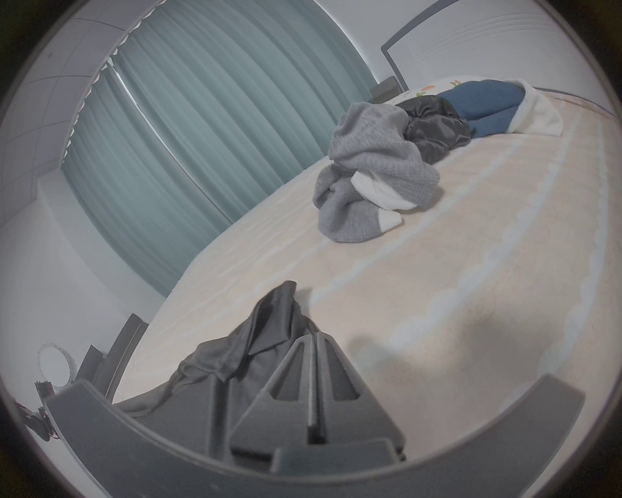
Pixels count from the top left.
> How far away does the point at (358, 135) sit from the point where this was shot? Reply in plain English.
The camera is 19.1cm from the point at (358, 135).
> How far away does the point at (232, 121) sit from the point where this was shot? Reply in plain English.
The camera is 101.4cm from the point at (232, 121).
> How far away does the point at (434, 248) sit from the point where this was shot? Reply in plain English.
The camera is 12.5cm from the point at (434, 248).
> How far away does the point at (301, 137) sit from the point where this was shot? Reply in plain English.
The camera is 116.0cm from the point at (301, 137).
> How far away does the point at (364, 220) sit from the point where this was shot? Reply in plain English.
The camera is 19.3cm from the point at (364, 220).
